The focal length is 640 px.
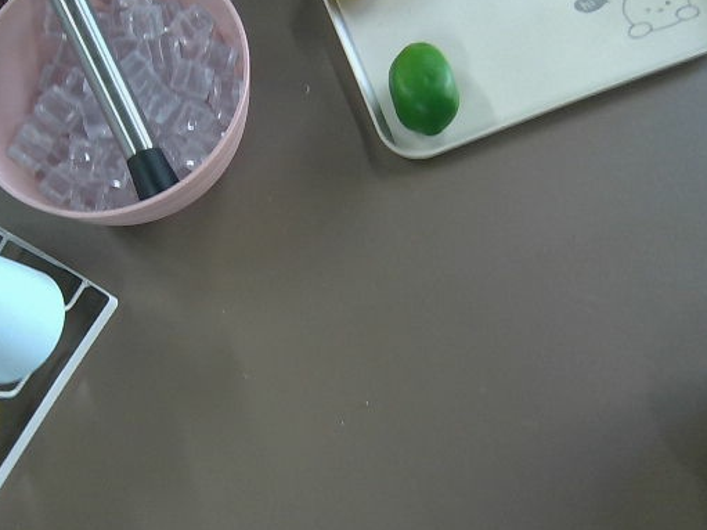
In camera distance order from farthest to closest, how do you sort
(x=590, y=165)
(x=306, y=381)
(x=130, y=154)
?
(x=590, y=165) → (x=306, y=381) → (x=130, y=154)

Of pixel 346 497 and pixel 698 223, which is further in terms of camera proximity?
pixel 698 223

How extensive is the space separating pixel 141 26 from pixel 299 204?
0.571 feet

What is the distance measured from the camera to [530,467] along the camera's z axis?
445 millimetres

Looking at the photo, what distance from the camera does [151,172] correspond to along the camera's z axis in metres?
0.427

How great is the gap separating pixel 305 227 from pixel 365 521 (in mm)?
218

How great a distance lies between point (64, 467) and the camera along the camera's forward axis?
45.7 centimetres

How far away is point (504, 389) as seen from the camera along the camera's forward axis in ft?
1.508

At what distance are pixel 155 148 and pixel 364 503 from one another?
28.2 cm

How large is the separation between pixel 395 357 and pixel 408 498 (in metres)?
0.098

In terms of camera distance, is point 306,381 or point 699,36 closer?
point 306,381

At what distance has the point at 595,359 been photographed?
46.3 cm

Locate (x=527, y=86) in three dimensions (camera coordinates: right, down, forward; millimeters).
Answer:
(137, -141, 519)

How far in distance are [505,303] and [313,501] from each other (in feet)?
0.648

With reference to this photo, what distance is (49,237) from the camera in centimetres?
50.4

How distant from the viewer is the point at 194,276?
0.491m

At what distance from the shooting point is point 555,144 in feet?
1.665

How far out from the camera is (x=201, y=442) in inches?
18.02

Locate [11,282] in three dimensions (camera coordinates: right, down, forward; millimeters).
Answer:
(-201, 10, 369)

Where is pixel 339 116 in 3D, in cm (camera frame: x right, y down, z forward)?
(-1.1, -11.9, 52.1)

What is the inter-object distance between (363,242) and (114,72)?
8.35 inches

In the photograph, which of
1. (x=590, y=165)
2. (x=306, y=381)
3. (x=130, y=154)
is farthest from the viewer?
(x=590, y=165)

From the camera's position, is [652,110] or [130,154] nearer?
[130,154]
